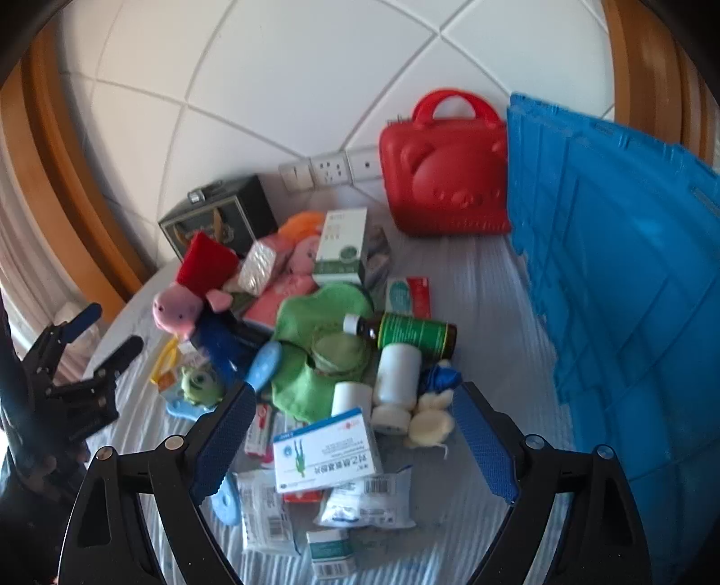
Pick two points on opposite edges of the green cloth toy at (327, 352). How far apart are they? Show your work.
True size ≈ 12.1 cm
Edges: (282, 350), (370, 354)
Size in the image = sqrt((370 - 282)^2 + (354 - 350)^2) = 88 px
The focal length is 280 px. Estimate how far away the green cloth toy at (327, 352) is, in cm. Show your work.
Depth = focal length * true size / size in the image = 280 * 12.1 / 88 = 38.5 cm
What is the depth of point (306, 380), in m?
0.340
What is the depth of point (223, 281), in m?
0.463
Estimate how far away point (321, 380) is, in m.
0.339
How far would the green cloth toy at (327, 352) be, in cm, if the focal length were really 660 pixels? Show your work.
Depth = focal length * true size / size in the image = 660 * 12.1 / 88 = 90.8 cm
